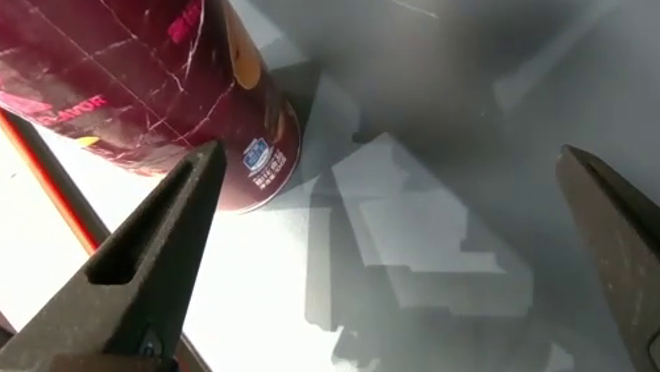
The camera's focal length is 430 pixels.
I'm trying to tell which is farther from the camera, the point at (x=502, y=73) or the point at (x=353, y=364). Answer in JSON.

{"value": "point at (x=502, y=73)"}

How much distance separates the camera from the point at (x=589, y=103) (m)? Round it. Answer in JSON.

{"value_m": 0.21}

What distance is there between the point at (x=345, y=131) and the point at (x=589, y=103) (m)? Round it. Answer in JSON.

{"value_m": 0.12}

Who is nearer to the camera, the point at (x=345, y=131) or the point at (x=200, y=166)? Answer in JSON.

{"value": "point at (x=200, y=166)"}

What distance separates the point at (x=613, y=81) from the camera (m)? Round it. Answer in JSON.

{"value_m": 0.21}

